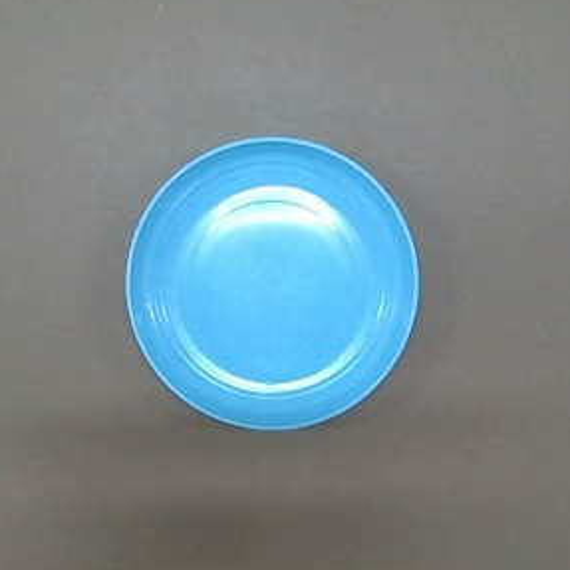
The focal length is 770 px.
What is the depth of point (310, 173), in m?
0.524
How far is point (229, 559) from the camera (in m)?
0.569
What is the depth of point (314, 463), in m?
0.561
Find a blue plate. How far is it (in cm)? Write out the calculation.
Pixel: (275, 263)
Edges: (128, 283), (418, 283)
Span in the image = 418 - 128 = 290 px
Physical span ~ 19.6 cm
Depth = focal length * physical span / span in the image = 770 * 19.6 / 290 = 52.0 cm
